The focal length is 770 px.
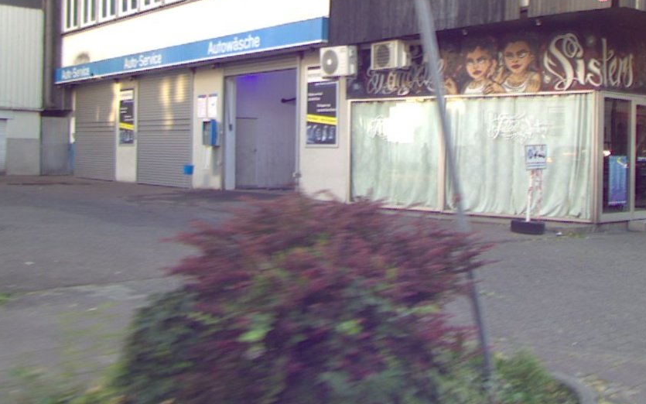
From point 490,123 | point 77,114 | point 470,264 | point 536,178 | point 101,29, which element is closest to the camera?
point 470,264

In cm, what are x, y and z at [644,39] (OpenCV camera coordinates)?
(584, -286, 1392)

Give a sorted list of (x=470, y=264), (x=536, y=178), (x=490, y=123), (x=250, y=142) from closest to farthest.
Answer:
(x=470, y=264), (x=536, y=178), (x=490, y=123), (x=250, y=142)

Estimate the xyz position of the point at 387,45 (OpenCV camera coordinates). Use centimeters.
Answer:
(127, -296, 1496)

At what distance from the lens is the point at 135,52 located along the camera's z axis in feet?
73.0

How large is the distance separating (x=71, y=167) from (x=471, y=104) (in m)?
17.8

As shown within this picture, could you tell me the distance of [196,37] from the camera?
20097 mm

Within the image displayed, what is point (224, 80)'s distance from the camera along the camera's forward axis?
19899 millimetres

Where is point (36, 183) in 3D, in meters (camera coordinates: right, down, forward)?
(-8.31, -0.53, 22.16)

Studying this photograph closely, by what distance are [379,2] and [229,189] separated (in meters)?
6.86

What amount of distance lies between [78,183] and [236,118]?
17.5ft

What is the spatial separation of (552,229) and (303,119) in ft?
22.2

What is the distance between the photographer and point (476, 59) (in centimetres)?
1446

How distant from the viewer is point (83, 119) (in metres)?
26.9

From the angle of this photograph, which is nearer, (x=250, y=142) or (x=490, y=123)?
(x=490, y=123)

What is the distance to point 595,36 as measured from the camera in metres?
13.1

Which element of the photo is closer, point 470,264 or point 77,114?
point 470,264

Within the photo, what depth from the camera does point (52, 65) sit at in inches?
1056

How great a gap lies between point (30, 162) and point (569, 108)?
19.6m

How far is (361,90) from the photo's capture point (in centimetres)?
1612

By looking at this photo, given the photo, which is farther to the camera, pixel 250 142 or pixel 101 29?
pixel 101 29

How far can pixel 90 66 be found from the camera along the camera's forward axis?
24589mm

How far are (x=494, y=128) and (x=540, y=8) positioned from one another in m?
2.80
